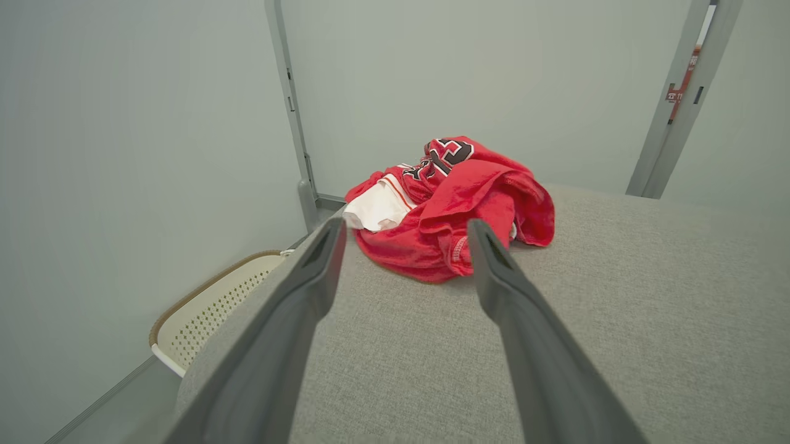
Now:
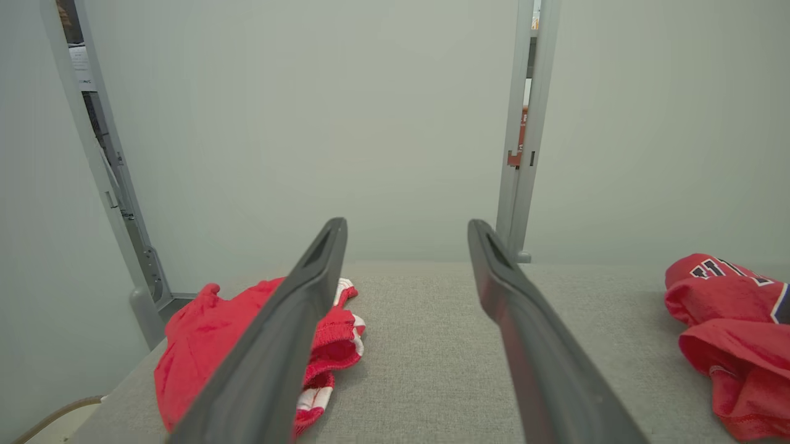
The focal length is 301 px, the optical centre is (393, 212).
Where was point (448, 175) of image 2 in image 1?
[594, 108]
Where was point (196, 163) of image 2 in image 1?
[349, 81]
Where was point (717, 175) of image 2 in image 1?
out of view
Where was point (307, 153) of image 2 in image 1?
[449, 76]
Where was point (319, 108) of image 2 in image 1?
[469, 29]
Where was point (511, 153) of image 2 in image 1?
[673, 87]
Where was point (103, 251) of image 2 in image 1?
[285, 145]
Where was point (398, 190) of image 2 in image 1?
[534, 120]
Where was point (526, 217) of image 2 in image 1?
[675, 164]
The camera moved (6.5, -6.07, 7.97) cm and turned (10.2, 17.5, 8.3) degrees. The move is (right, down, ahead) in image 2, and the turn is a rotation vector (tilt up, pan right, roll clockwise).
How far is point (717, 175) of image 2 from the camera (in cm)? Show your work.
Match in image 1: out of view, so can't triangulate
Estimated depth ~ 65.8 cm
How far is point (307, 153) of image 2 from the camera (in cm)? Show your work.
Match in image 1: (449, 76)
Lens distortion: small
Corrected for the turn = (449, 76) rotated by (-10.2, -17.5, -8.3) degrees = (340, 137)
Disparity in x = 340 - 307 = 33 px
Pixels from centre = 340 - 393 = -53 px
Depth = (focal length * move right - pixels from centre * move ahead) / disparity = (301 * 6.5 - (-53) * 7.97) / 33 = (1956.5 - (-422.41)) / 33 = 2378.91 / 33 = 72.1 cm
